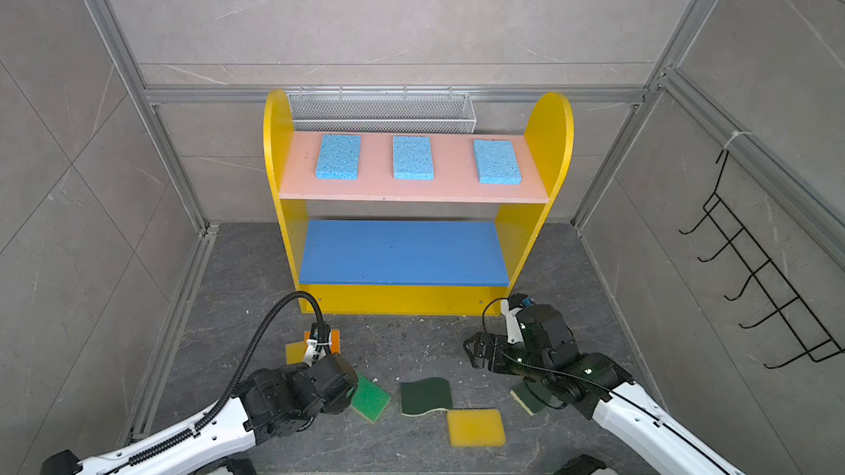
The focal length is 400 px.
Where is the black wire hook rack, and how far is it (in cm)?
(818, 344), 59.4 cm
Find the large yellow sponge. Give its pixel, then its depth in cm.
(466, 428), 82.8 cm
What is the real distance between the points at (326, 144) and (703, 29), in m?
0.812
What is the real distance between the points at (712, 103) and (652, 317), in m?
0.491
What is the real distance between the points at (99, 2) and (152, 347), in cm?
77.3
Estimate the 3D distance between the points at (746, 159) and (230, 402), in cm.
92.0
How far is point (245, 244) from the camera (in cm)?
118.1
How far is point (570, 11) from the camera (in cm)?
81.5
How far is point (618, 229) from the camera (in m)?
1.085
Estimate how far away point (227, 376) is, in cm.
92.5
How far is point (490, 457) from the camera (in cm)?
80.9
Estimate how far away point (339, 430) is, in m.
0.846
